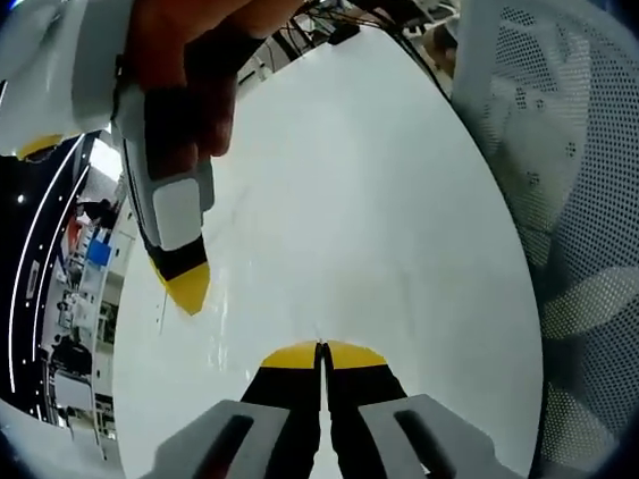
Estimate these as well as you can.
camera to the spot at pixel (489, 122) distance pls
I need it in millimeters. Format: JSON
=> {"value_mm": 171}
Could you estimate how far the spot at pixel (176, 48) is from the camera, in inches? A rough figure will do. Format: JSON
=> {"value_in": 2}
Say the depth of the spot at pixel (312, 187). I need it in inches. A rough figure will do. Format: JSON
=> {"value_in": 12}
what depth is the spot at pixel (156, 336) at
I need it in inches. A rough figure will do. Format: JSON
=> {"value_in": 16}
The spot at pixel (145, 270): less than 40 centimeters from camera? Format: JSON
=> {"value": false}
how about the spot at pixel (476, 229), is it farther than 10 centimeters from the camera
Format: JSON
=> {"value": true}
